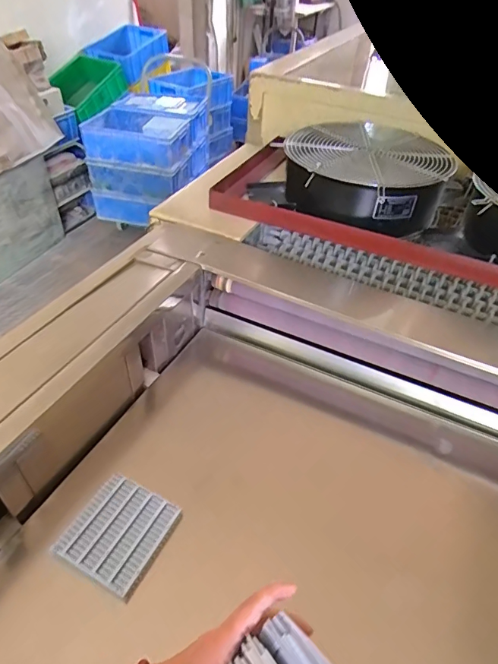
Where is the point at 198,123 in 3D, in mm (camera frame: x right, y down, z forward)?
(-288, -1189, 2477)

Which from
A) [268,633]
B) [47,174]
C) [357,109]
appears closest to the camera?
[268,633]

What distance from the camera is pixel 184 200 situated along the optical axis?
0.88m

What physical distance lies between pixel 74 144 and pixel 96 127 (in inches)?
15.86

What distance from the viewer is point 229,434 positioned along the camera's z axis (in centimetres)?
79.4

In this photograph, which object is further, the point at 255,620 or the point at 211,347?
the point at 211,347

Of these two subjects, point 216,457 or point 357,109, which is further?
point 357,109

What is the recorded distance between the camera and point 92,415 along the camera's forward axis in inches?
23.38

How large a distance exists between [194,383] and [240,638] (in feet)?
1.66

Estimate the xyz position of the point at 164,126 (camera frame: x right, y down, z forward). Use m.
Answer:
(-0.425, -1.031, 2.179)

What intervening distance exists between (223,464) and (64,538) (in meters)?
0.32

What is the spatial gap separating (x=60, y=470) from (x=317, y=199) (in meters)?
0.62

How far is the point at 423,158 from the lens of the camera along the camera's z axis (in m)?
0.83

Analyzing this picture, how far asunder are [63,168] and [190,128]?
2.483 feet

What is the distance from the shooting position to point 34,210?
7.398ft

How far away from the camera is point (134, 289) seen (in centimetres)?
68.0

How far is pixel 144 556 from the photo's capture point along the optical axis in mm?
491

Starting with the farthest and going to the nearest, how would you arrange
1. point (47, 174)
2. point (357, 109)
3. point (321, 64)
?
point (47, 174), point (321, 64), point (357, 109)

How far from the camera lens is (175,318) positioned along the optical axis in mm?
711

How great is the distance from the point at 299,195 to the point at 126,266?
13.82 inches

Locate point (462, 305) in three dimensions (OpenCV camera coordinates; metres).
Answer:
(0.388, -0.048, 0.788)

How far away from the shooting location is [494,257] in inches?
29.16

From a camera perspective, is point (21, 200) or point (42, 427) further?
point (21, 200)
